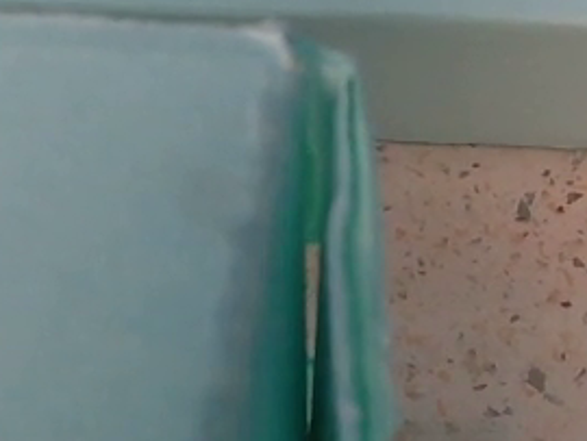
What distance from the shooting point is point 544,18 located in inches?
4.97

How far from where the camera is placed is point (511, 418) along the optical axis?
5.82 inches

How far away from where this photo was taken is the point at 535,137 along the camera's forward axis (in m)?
0.158

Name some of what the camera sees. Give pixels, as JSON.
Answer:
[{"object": "wall", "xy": [335, 374]}]

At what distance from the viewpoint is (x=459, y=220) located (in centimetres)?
16.1

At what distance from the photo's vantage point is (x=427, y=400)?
0.151 m

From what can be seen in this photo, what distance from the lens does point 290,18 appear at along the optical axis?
13.4 centimetres

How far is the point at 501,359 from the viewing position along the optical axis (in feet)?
0.497
